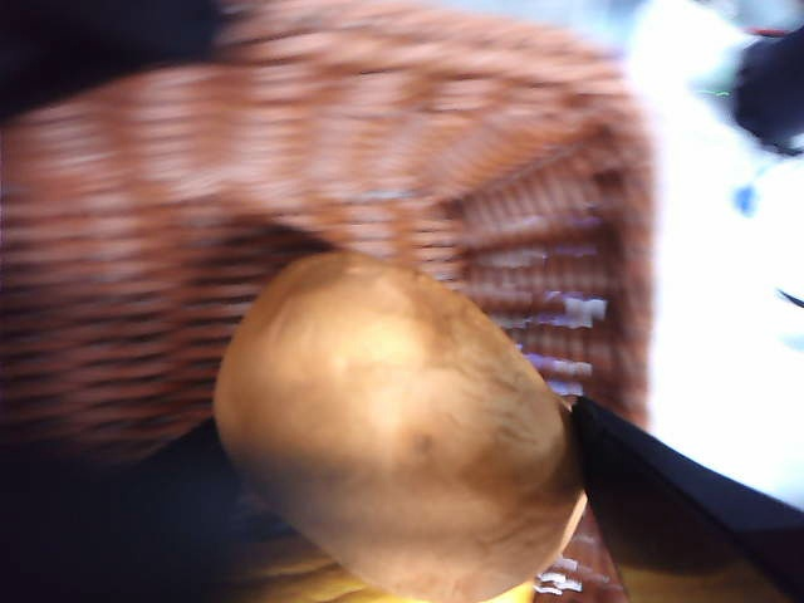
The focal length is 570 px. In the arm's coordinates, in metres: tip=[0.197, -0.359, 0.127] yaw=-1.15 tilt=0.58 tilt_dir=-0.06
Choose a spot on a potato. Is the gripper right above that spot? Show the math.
Potato: pixel (386, 420)
Going straight down, the gripper lands at: (411, 417)
Offset right in the image ≈ -0.013 m
Offset up in the image ≈ 0.001 m
Image right, in the arm's axes = (cos(yaw), sin(yaw)) = (cos(-1.15), sin(-1.15)) = (0.408, -0.913)
Image up, in the arm's axes = (-sin(yaw), cos(yaw)) = (0.913, 0.408)
Move = offset right × image right + offset up × image up = -0.013 × (0.408, -0.913) + 0.001 × (0.913, 0.408) = (-0.004, 0.012) m
Goal = tip + move = (0.197, -0.359) + (-0.004, 0.012) = (0.193, -0.347) m
Distance to move = √((-0.004)² + 0.012²) = 0.013 m
Lined up (within 0.02 m)? 0.013 < 0.02, so yes
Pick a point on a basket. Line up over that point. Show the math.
Basket: pixel (472, 150)
Going straight down, the gripper lands at: (411, 417)
Offset right in the image ≈ 0.032 m
Offset up in the image ≈ 0.083 m
Image right, in the arm's axes = (cos(yaw), sin(yaw)) = (cos(-1.15), sin(-1.15)) = (0.408, -0.913)
Image up, in the arm's axes = (-sin(yaw), cos(yaw)) = (0.913, 0.408)
Move = offset right × image right + offset up × image up = 0.032 × (0.408, -0.913) + 0.083 × (0.913, 0.408) = (0.089, 0.005) m
Goal = tip + move = (0.197, -0.359) + (0.089, 0.005) = (0.286, -0.354) m
Distance to move = √(0.089² + 0.005²) = 0.089 m
Lined up to begin with (within 0.02 m)? 0.089 ≥ 0.02, so no
